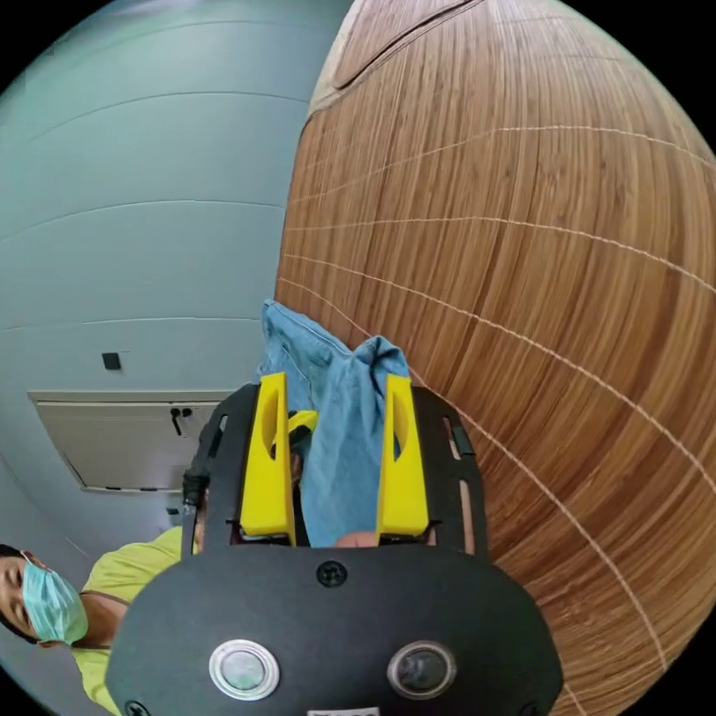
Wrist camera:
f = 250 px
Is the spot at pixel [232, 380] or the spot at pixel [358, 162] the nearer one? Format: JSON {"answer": "spot at pixel [358, 162]"}
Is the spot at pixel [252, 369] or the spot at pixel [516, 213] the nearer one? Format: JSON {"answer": "spot at pixel [516, 213]"}
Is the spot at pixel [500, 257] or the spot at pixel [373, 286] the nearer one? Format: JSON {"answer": "spot at pixel [500, 257]"}
